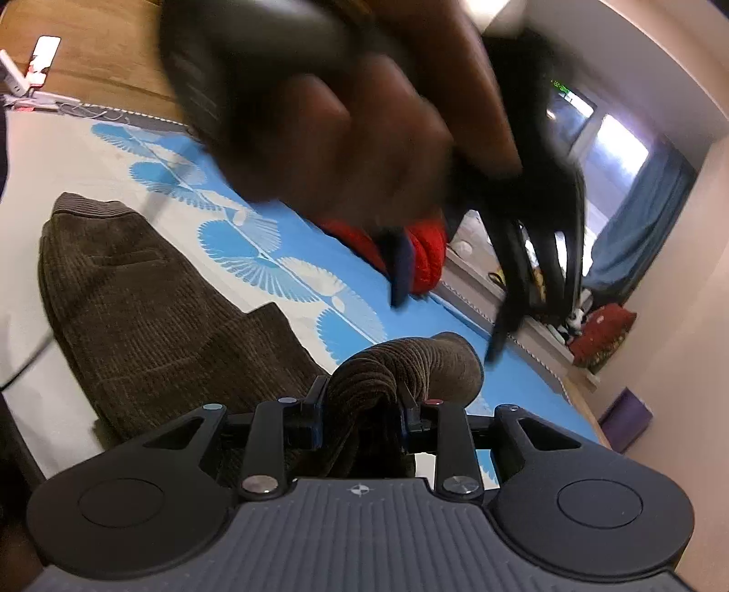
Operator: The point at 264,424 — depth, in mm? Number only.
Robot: 80
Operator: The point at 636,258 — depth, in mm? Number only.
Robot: 1404
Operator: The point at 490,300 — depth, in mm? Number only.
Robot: 1424
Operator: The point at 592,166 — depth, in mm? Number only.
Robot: 1713
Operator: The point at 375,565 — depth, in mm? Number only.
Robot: 38
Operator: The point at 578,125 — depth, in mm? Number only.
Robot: 1683
